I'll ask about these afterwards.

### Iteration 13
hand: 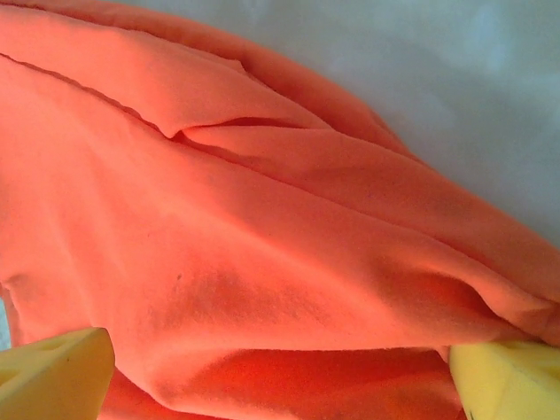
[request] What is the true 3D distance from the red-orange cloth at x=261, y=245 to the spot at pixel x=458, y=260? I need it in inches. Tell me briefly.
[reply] Somewhere around 2.1in.
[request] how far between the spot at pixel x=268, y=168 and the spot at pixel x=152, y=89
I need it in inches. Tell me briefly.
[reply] 2.2in or so.
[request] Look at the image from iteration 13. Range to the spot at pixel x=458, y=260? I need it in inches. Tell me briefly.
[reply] About 3.3in.

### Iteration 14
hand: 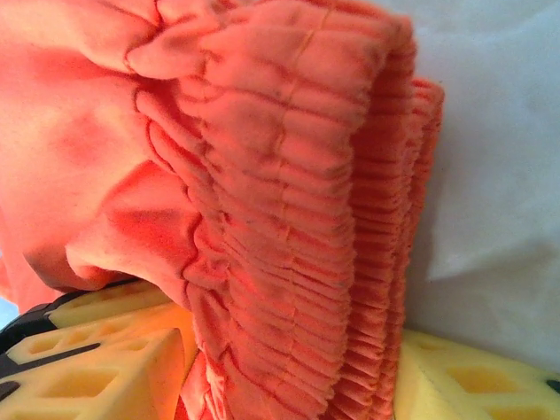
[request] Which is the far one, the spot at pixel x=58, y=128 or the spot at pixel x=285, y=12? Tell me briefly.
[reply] Probably the spot at pixel x=58, y=128.
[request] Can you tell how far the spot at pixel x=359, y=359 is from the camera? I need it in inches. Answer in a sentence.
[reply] I'd say 3.0in.

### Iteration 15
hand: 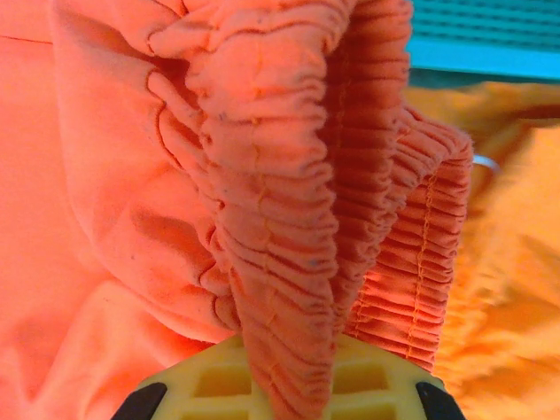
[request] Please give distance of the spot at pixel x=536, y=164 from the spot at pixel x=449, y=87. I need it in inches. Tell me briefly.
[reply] Roughly 2.9in.
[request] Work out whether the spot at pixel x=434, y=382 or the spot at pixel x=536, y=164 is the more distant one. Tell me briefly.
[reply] Probably the spot at pixel x=536, y=164.
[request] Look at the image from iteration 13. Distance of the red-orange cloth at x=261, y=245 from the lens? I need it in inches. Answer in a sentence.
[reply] I'd say 4.1in.
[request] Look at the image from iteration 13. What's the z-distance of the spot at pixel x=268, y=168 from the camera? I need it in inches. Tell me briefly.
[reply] Maybe 4.4in.
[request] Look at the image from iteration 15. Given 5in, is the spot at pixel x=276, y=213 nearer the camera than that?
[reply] Yes.
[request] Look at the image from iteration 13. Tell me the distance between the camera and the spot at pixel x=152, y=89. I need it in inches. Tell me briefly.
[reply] 5.1in or so.
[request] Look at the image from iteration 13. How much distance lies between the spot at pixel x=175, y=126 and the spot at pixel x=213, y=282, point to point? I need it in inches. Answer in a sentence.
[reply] The distance is about 2.2in.
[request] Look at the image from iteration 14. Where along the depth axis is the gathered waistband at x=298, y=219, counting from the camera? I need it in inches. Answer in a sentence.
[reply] Its depth is about 2.6in.
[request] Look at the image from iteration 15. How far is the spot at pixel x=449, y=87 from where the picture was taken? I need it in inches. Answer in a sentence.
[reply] I'd say 9.4in.
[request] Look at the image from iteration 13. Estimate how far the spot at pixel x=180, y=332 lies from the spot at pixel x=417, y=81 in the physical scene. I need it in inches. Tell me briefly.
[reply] About 4.5in.
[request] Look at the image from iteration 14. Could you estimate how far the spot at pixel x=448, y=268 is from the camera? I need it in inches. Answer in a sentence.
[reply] The camera is 3.2in from the spot at pixel x=448, y=268.
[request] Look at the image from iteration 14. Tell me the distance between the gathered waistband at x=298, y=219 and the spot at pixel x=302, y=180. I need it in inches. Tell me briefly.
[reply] Approximately 0.3in.
